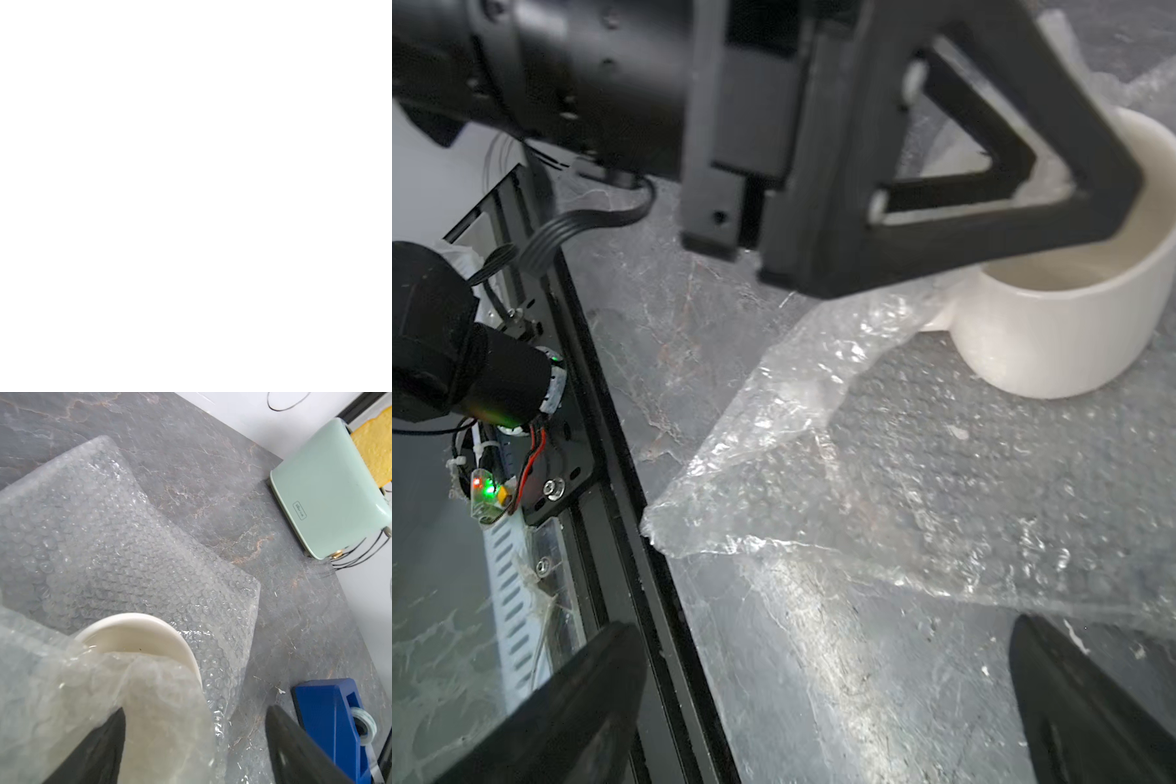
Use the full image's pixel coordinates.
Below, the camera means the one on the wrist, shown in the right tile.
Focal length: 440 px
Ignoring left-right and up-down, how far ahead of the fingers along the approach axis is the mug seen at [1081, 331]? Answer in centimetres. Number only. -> 9.9
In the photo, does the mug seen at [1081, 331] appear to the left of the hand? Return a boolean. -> false
